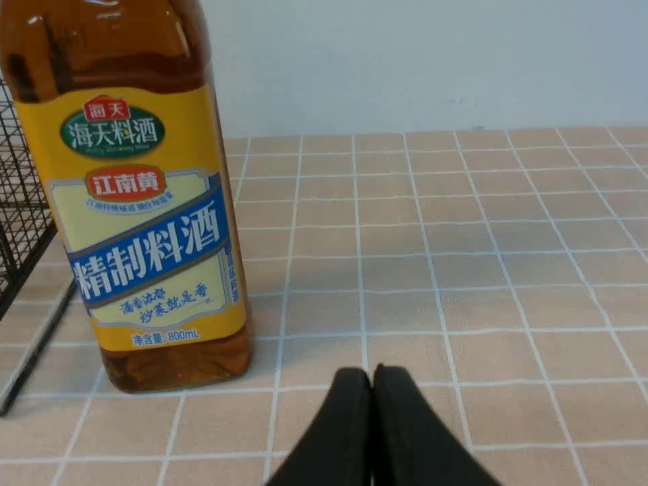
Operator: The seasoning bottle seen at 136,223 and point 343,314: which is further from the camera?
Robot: point 343,314
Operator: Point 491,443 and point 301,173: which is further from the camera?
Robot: point 301,173
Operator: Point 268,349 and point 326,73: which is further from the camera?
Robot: point 326,73
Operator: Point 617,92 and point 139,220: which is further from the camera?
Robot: point 617,92
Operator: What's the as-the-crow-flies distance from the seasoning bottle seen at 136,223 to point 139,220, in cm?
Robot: 0.2
